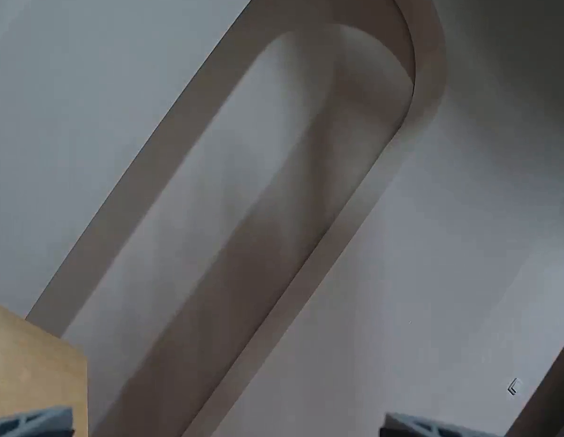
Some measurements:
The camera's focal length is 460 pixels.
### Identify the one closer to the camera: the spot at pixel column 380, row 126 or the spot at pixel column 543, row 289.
the spot at pixel column 380, row 126

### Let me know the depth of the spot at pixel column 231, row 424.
1.60 m

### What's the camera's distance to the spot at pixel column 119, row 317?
1.58 m

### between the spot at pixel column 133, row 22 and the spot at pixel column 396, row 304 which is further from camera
the spot at pixel column 396, row 304

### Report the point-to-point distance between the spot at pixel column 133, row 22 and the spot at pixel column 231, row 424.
1.38 m

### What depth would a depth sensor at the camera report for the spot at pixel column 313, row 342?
1.70 m

